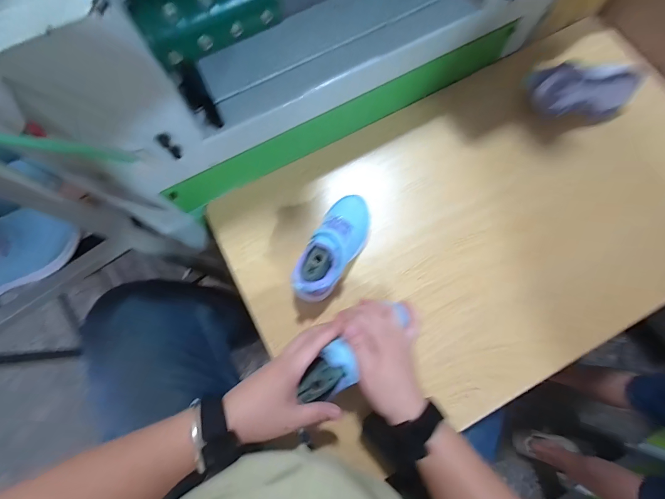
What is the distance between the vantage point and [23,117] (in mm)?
251

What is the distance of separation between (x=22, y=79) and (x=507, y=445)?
147.1 cm

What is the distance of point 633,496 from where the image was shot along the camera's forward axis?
0.707 m

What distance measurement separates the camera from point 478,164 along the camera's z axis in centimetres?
50.5

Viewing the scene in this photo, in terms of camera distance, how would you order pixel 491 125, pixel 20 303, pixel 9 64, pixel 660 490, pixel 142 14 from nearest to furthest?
pixel 9 64, pixel 142 14, pixel 20 303, pixel 491 125, pixel 660 490

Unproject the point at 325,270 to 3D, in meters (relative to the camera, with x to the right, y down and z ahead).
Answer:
(-0.009, 0.029, 0.405)

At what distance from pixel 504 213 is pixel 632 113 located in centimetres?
29.4

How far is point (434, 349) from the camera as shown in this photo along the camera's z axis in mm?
433

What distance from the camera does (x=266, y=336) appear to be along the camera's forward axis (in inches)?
17.62

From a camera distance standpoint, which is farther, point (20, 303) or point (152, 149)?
point (20, 303)

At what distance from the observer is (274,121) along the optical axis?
0.416 meters

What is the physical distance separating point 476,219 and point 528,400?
954 millimetres

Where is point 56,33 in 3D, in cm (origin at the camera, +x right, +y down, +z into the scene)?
(-20.2, -15.7, 22.1)

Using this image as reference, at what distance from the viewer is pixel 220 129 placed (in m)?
0.380

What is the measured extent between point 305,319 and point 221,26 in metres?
0.367

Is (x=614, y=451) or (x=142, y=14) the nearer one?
(x=142, y=14)

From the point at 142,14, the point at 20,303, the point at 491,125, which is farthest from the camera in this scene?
the point at 491,125

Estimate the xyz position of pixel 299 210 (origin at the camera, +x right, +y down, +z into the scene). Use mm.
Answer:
(-54, -63, 494)

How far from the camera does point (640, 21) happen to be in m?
0.514

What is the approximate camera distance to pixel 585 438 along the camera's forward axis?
3.564 ft

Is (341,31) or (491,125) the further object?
(491,125)

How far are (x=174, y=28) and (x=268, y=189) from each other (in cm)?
23.5

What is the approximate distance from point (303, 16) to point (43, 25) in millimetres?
301
